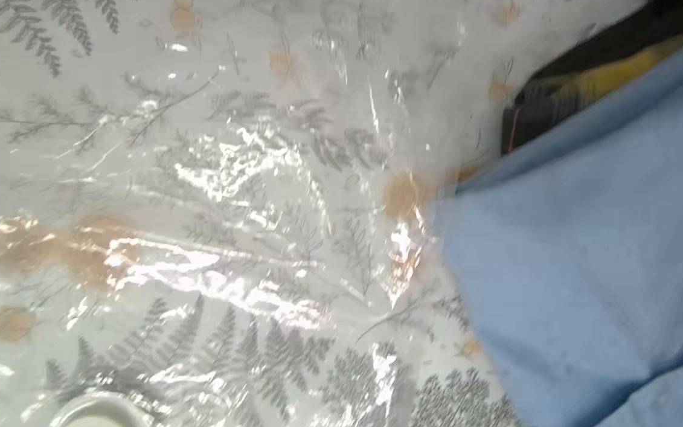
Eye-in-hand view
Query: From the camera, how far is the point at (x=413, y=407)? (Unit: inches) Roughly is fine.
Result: Close to 10 inches.
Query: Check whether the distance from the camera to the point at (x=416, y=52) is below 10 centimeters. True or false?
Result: false
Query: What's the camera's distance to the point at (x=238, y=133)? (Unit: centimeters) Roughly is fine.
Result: Around 24 centimeters.
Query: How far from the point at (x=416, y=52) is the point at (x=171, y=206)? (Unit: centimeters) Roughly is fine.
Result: Looks like 17 centimeters.
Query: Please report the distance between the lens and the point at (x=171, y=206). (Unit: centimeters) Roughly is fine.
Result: The depth is 24 centimeters.
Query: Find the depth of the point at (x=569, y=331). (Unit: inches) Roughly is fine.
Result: I'd estimate 8 inches.
